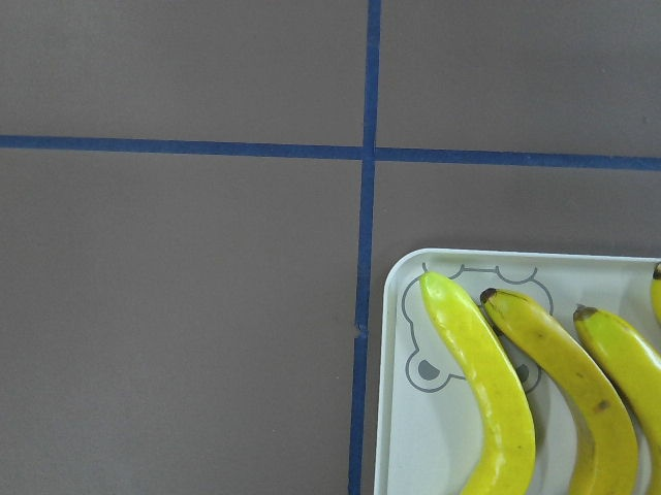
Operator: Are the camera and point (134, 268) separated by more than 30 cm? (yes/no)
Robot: yes
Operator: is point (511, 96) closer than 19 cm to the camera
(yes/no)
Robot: no
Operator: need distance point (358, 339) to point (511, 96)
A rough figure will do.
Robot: approx. 22 cm
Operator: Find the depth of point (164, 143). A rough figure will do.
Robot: approx. 37 cm
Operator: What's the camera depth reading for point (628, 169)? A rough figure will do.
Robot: approx. 36 cm
